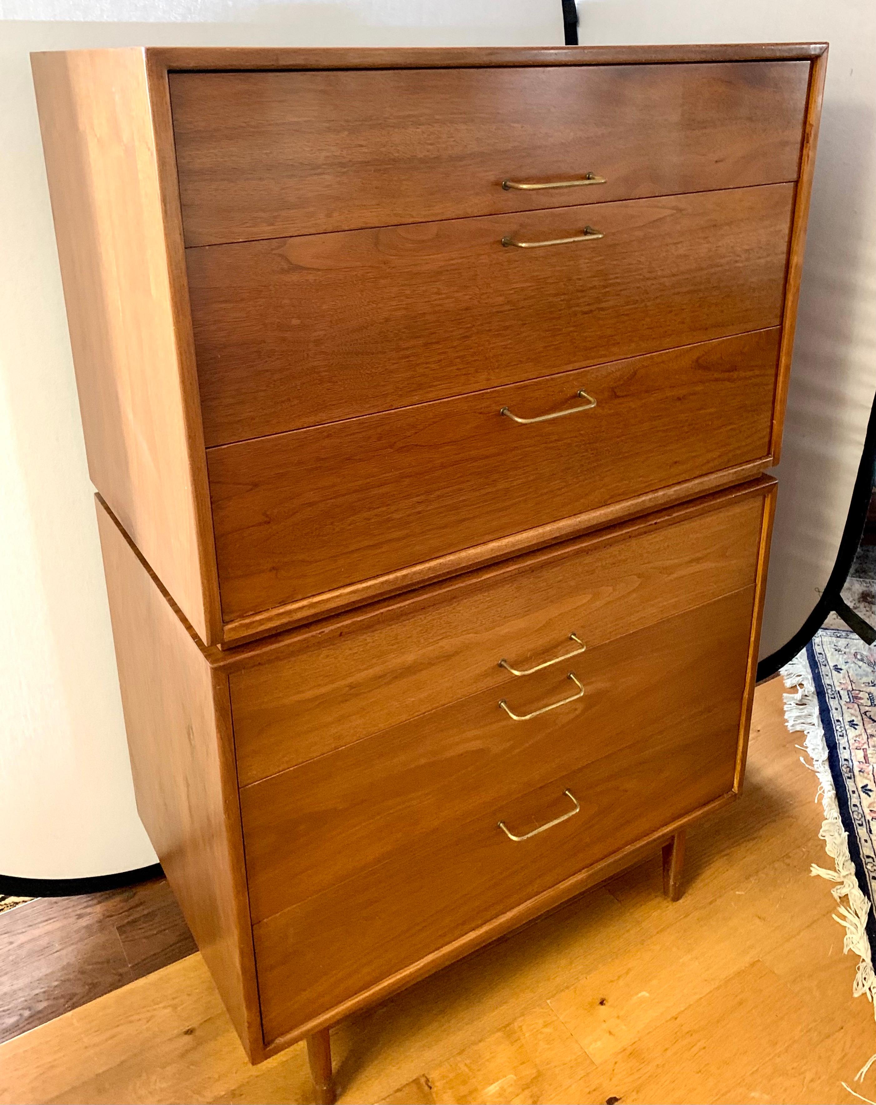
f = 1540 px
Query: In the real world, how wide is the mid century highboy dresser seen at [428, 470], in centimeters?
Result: 88.2
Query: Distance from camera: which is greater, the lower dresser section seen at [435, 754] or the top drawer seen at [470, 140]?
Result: lower dresser section
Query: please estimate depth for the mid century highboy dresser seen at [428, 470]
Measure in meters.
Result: 1.920
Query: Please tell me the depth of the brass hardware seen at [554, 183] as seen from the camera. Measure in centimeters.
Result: 187.7
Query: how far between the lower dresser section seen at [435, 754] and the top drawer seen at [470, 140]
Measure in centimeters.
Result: 81.0
